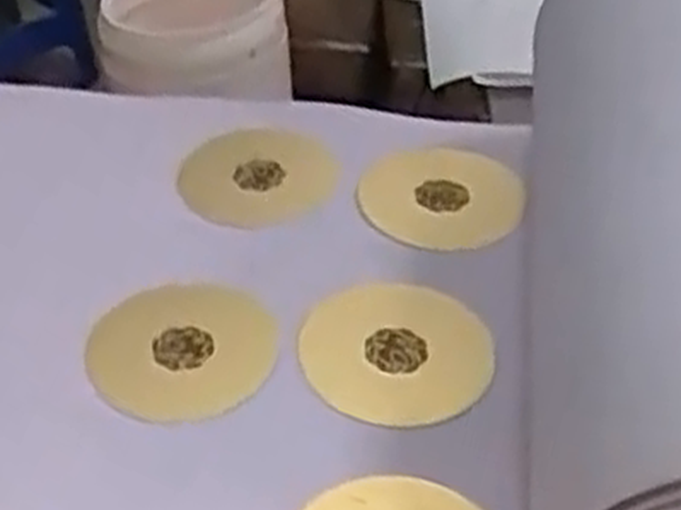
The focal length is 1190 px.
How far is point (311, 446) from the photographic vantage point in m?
0.347

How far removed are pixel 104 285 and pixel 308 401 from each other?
8.5cm

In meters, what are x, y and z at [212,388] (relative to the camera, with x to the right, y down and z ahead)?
(-0.039, 0.041, 0.362)

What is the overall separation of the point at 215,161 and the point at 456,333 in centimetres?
12.6

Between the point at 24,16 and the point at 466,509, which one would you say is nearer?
the point at 466,509

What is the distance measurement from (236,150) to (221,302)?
0.089 m

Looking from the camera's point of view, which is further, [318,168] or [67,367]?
[318,168]

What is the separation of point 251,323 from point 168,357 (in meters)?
0.029

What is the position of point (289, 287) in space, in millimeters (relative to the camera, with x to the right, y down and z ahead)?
(-17, 11, 396)

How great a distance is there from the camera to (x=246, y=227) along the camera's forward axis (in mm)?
426

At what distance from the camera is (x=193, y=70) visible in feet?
1.932

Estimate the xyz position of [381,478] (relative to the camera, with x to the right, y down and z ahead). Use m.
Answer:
(0.011, 0.062, 0.332)

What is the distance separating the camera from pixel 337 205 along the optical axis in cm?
43.2

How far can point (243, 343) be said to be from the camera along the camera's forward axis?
374 millimetres

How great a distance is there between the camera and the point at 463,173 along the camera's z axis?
1.487ft

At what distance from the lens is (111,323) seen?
0.383 metres

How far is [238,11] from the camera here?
0.606m

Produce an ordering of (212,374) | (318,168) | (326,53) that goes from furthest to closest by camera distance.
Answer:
(326,53)
(318,168)
(212,374)

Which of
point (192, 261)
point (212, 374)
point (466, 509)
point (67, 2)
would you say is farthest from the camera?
point (67, 2)

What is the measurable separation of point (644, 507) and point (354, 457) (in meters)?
0.124

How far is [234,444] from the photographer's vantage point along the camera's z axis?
13.70 inches

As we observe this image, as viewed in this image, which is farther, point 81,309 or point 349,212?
point 349,212

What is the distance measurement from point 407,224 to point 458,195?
0.029 m
